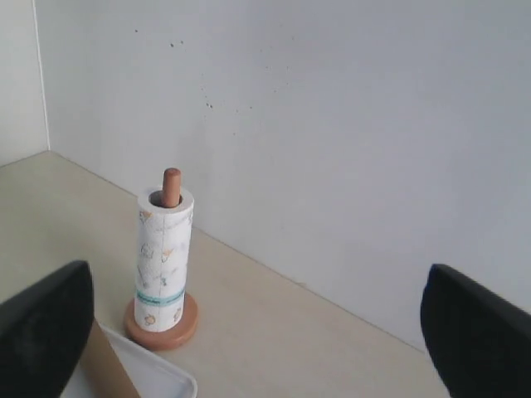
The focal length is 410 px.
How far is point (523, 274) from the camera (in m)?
0.626
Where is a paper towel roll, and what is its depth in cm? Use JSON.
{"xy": [164, 228], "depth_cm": 58.9}
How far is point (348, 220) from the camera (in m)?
0.749
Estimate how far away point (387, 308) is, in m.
0.783
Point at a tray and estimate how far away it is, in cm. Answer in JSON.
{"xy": [158, 379], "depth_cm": 65.2}
